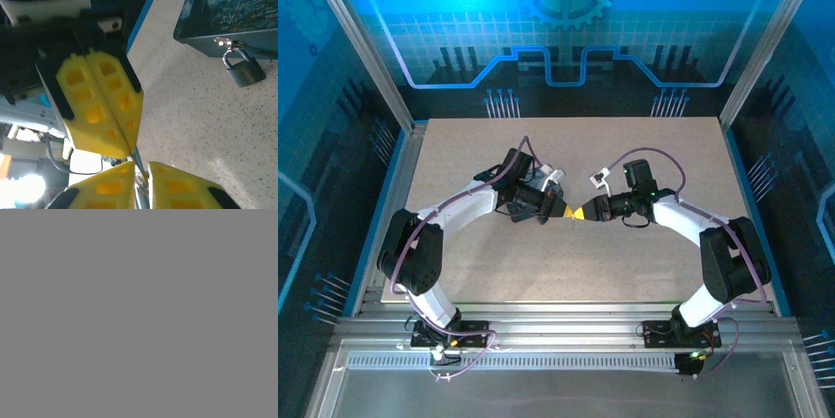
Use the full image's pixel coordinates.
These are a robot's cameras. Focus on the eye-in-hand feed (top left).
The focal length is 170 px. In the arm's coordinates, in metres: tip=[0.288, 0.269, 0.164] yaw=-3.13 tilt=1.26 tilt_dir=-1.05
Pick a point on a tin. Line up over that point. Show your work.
Tin: pixel (225, 24)
Where the gripper would land: (273, 183)
Gap right in the picture ~ 0.040 m (measured in the arm's xy plane; from this camera angle, the point appears left of the landing spot)
Gap up in the picture ~ 0.142 m
Picture right, in the arm's axes = (cos(yaw), sin(yaw)) = (cos(-3.13), sin(-3.13)) = (-1.000, -0.012)
Picture up, in the arm's axes = (-sin(yaw), cos(yaw)) = (0.012, -1.000)
Move = gap right * picture right + gap up * picture up = 0.040 * (-1.000, -0.012) + 0.142 * (0.012, -1.000) = (-0.038, -0.142) m
Goal = tip + move = (0.288, 0.269) + (-0.038, -0.142) = (0.250, 0.127) m
Distance to move = sqrt((-0.038)**2 + (-0.142)**2) = 0.147 m
Lined up already (within 0.02 m)? 0.147 >= 0.02, so no
